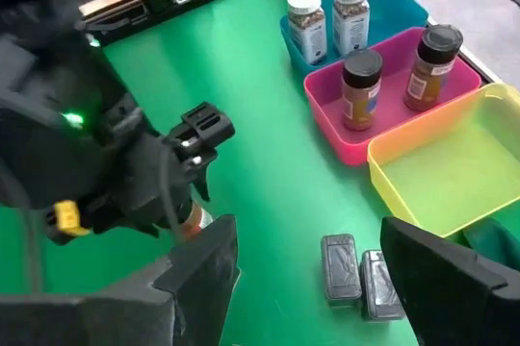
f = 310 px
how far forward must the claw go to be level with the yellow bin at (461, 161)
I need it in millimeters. 277 mm more.
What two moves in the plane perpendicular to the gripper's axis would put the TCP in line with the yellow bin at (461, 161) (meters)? Move the gripper 0.214 m to the right and 0.066 m down.
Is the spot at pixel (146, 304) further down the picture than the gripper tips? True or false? True.
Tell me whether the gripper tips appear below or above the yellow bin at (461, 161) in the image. In the image, the gripper tips are below the yellow bin at (461, 161).
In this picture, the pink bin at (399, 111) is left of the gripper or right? From what I can see, right.
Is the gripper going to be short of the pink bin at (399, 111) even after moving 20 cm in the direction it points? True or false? True
